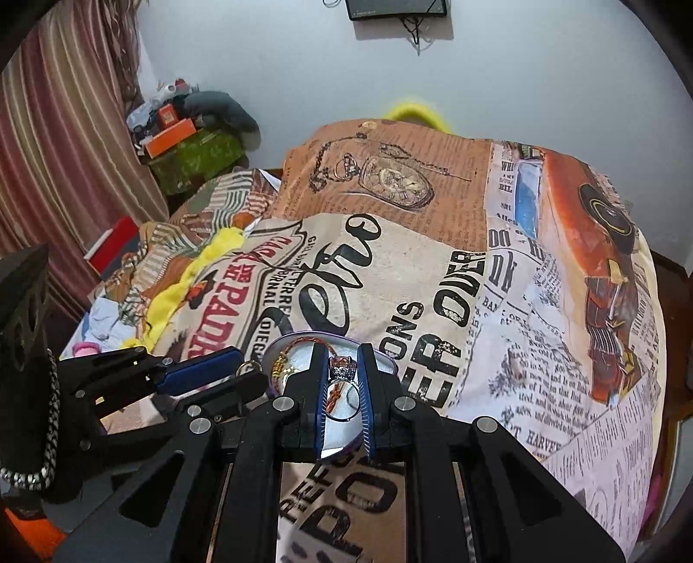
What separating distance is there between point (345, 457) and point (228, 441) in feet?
0.464

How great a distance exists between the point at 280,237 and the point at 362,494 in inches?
13.31

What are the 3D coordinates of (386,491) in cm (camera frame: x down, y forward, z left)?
(12.9, 13.0, -3.1)

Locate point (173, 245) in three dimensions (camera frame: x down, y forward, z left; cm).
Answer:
(-13.2, 74.1, 52.8)

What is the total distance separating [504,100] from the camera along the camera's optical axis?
0.755m

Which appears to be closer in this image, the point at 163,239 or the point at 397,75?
the point at 163,239

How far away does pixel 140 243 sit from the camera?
77.9cm

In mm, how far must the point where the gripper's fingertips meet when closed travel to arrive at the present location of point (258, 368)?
48

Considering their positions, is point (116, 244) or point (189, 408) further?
point (116, 244)

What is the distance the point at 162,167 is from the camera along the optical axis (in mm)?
1207

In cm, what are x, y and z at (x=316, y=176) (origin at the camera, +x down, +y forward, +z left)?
(-18.9, 43.5, 3.6)

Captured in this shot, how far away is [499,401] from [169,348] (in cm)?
31.6

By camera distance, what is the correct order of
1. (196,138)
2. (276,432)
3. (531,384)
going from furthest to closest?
(196,138) → (531,384) → (276,432)

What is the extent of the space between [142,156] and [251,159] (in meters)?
0.729

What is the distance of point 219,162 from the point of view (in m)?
1.330

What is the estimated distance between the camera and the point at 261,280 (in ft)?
0.890

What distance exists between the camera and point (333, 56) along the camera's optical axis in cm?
89.3

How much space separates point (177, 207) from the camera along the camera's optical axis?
1.475 m

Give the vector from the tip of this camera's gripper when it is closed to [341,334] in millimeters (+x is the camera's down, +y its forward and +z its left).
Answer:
(5, 105, -3)

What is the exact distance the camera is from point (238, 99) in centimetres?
120.8

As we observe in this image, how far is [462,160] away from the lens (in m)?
0.465

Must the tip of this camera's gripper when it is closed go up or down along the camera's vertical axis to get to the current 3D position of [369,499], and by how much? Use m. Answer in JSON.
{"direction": "down", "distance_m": 0.097}

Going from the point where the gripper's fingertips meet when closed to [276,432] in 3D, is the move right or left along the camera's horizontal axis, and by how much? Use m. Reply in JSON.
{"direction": "left", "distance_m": 0.019}

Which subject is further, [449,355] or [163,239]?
[163,239]

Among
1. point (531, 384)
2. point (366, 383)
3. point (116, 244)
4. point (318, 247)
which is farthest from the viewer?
point (116, 244)

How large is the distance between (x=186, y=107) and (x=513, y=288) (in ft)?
5.028

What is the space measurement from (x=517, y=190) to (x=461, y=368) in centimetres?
42.2
